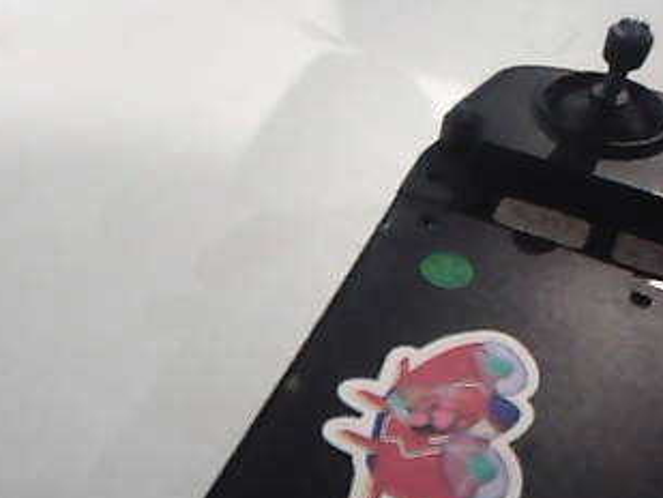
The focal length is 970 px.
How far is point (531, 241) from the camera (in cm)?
20.7
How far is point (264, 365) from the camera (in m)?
0.205
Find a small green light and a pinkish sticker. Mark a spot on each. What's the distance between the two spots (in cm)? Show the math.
Small green light: at (445, 269), depth ≈ 19.7 cm
Pinkish sticker: at (436, 426), depth ≈ 16.7 cm
Difference across the image ≈ 2.9 cm
Depth difference = 19.7 − 16.7 = 3.0 cm
Straight-line distance = √(difference across the image² + depth difference²) = √(2.9² + 3.0²) = 4.2 cm
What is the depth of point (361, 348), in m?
0.177
